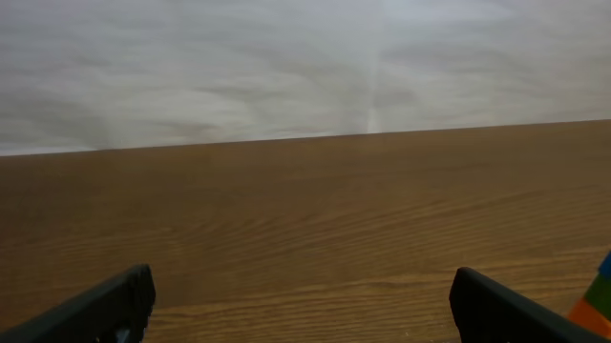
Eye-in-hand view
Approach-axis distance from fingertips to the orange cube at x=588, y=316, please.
about 9.4 cm
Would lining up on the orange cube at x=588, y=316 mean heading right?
yes
